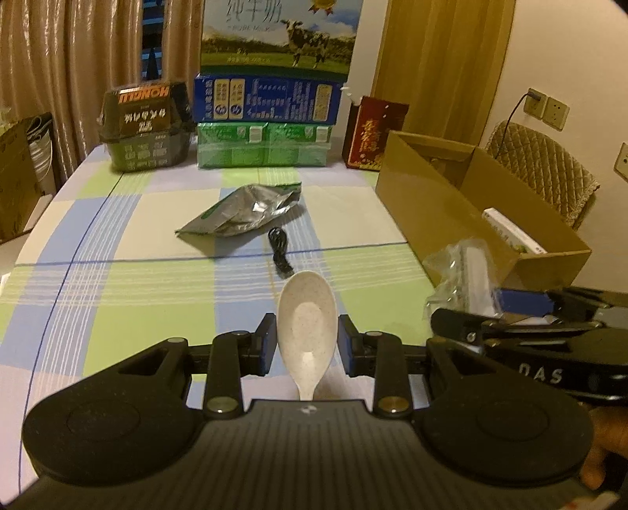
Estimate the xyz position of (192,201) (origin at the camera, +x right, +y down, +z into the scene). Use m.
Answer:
(-0.189, -0.078, 0.447)

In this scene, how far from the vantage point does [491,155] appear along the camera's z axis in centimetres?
79.5

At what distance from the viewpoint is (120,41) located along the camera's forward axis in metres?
0.916

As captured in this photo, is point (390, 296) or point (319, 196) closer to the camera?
point (390, 296)

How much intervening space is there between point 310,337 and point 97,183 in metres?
0.547

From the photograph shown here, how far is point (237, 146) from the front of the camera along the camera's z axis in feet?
1.688

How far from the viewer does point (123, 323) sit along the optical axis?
26.3 cm

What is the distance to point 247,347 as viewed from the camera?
0.337ft

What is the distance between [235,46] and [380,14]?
1.533ft

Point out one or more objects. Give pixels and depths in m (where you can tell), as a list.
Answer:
- crumpled silver foil bag [247,212]: 0.391 m
- padded chair [546,173]: 0.615 m
- white speckled spoon [307,314]: 0.157 m
- dark carton [145,126]: 0.439 m
- small black cable [279,247]
- red box [373,133]: 0.545 m

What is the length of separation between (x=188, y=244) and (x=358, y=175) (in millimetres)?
373

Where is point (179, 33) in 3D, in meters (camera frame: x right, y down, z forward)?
(-0.606, -1.017, 1.001)

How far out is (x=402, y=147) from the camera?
0.424m

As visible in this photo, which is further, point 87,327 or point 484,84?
point 484,84

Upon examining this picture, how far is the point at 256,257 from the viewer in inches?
14.68

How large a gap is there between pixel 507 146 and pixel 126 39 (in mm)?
1670

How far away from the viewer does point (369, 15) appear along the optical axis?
2.058 feet
